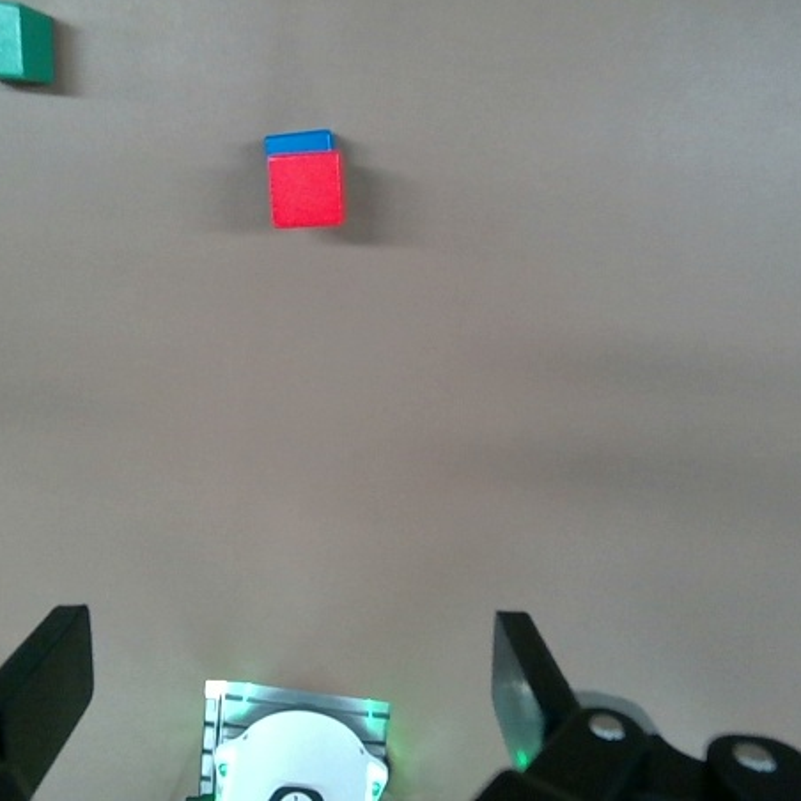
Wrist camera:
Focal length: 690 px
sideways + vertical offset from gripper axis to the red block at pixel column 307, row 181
1.2cm to the left; 15.9cm up.

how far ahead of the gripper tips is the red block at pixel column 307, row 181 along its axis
About 32.9cm.

